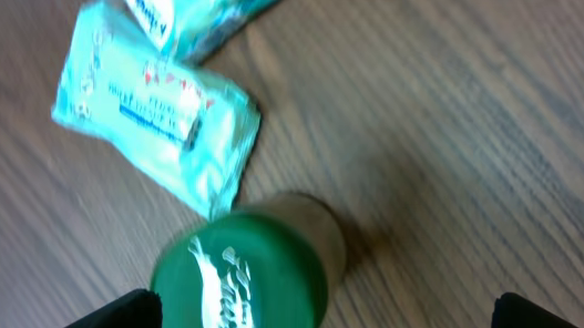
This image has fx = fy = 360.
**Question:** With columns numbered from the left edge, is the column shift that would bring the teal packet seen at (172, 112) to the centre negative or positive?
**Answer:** Positive

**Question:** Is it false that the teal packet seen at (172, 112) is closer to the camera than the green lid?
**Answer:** Yes

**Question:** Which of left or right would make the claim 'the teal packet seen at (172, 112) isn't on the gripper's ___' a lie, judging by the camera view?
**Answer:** Left

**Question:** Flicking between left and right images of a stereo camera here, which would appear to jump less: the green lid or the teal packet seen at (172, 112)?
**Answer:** The teal packet

